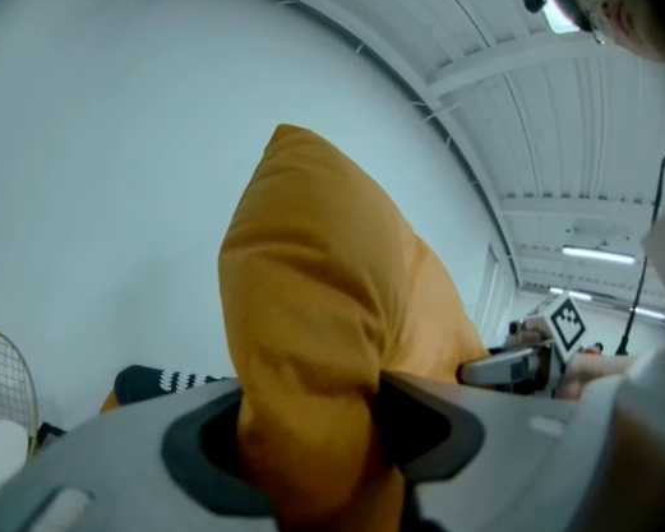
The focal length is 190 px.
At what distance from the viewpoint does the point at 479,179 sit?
180.3 cm

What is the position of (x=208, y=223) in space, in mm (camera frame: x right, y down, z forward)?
(-512, -185, 708)

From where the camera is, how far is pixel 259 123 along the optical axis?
77.5 cm

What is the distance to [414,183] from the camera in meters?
1.36

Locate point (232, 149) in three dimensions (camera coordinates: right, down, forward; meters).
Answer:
(-0.429, -0.526, 0.729)

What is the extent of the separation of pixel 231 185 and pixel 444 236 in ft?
5.68

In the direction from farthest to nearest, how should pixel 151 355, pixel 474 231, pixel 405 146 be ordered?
1. pixel 474 231
2. pixel 405 146
3. pixel 151 355

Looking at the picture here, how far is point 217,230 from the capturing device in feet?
2.40

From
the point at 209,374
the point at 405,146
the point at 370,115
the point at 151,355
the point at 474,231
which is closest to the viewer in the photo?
the point at 151,355

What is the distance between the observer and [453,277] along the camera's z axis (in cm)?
186.6

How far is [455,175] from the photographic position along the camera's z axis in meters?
1.72

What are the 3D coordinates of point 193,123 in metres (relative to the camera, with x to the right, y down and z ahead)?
(-0.584, -0.641, 0.618)

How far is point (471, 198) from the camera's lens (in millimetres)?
1978

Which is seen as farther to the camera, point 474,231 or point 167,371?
point 474,231

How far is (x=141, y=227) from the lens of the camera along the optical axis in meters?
0.55

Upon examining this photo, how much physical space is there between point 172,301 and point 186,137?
27.97 inches

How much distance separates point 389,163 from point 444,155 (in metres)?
0.87

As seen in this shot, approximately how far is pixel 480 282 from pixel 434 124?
2.11 meters

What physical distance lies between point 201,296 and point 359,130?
4.109 feet

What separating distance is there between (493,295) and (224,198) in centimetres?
467.0

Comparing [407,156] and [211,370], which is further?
[407,156]

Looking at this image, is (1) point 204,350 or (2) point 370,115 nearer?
(1) point 204,350

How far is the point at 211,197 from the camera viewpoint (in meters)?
0.70
